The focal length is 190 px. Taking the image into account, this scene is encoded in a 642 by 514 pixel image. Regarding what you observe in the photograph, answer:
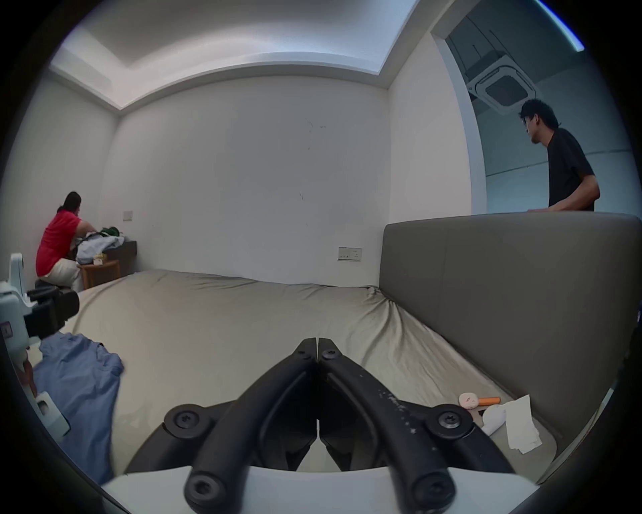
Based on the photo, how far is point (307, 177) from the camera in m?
1.33

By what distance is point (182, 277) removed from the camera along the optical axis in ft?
3.90

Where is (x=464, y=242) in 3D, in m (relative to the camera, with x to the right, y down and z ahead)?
(0.508, -0.053, 0.550)

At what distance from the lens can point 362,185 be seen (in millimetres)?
1364

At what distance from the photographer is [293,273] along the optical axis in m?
1.40

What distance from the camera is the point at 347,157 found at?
1.33 meters

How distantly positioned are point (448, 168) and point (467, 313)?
2.116ft

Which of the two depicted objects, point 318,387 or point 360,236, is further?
point 360,236

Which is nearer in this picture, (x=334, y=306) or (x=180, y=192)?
(x=334, y=306)

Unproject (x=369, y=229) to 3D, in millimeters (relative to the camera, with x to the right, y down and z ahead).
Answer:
(365, -215, 1404)

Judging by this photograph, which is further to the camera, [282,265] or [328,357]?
[282,265]

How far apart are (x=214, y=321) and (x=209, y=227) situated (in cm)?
91.8

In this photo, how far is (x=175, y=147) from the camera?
1189 mm

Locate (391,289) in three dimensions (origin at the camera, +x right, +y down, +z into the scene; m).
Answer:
(0.455, 0.209, 1.176)

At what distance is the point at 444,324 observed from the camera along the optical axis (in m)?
0.62

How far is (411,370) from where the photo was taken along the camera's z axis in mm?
465

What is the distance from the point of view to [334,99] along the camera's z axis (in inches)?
49.65

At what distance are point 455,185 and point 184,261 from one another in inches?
74.47

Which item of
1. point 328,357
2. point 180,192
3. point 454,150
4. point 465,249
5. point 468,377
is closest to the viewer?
point 328,357

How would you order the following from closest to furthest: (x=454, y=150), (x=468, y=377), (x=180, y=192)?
(x=468, y=377)
(x=454, y=150)
(x=180, y=192)

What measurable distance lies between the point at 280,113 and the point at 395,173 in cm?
105.0

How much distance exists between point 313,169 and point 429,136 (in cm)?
84.6

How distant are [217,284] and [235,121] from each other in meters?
1.33
